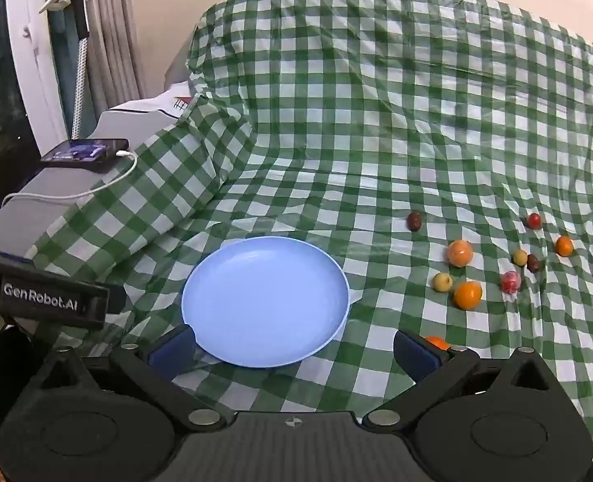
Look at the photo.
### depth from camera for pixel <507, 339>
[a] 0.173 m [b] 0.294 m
[b]

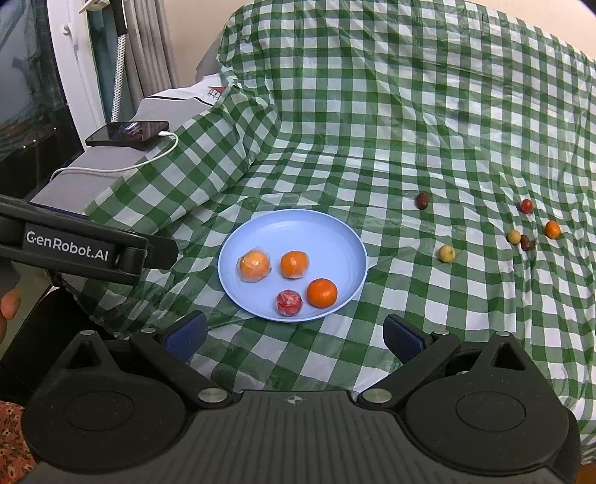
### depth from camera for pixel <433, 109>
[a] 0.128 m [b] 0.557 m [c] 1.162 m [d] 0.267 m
[b]

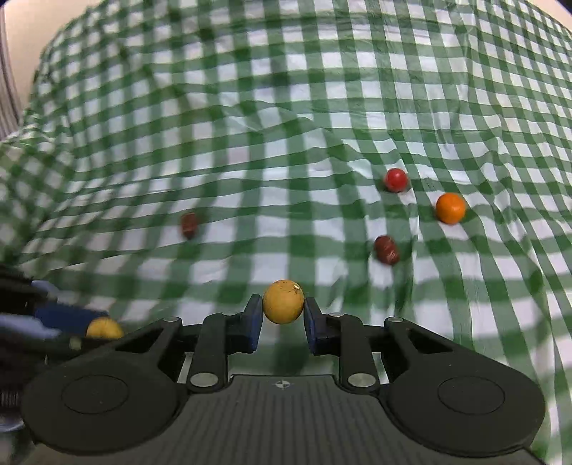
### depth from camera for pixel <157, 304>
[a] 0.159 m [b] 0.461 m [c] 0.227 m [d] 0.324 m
[c]

